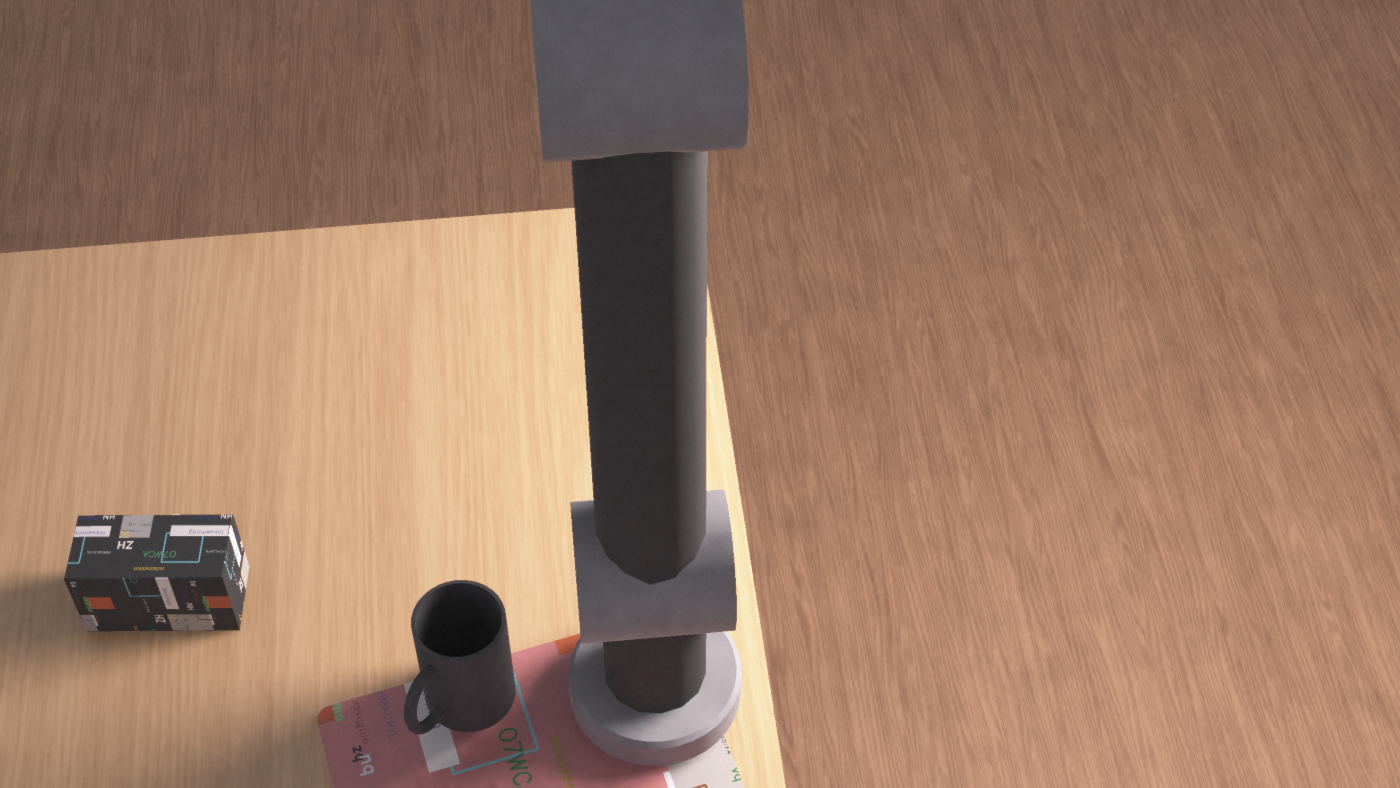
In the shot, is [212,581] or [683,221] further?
[212,581]

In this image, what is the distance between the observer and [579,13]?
106.4 cm

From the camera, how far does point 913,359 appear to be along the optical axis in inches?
112.30

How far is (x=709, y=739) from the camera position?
155.9 cm

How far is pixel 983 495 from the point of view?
270.5 cm

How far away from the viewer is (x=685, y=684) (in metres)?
1.536

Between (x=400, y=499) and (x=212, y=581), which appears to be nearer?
(x=212, y=581)

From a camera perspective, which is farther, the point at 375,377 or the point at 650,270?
the point at 375,377

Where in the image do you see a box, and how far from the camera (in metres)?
[157, 572], 1.584 metres

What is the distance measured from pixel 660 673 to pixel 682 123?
554 millimetres

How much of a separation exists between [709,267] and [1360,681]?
1.074 meters

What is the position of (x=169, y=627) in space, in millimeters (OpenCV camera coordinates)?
(-432, 190, 1637)

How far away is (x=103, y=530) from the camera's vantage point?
5.279ft

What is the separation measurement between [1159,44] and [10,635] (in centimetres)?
222.6

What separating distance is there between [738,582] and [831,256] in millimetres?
1360

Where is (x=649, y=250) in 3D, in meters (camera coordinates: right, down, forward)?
(-0.029, -0.083, 1.169)

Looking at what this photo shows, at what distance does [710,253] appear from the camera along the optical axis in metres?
2.978

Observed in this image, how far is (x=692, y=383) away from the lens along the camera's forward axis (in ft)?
4.186
